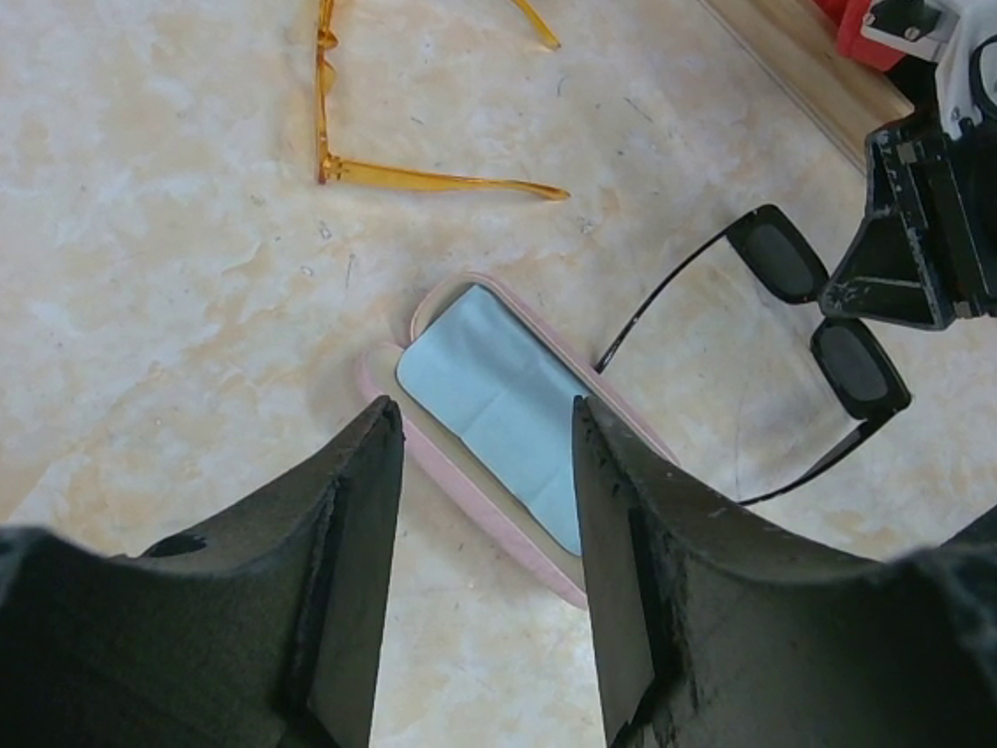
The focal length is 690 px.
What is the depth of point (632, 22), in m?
0.481
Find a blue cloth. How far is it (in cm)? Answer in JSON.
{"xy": [480, 373], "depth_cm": 35.1}
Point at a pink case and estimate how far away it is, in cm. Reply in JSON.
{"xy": [436, 448], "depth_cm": 31.2}
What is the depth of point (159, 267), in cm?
33.8
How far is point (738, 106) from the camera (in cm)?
48.5
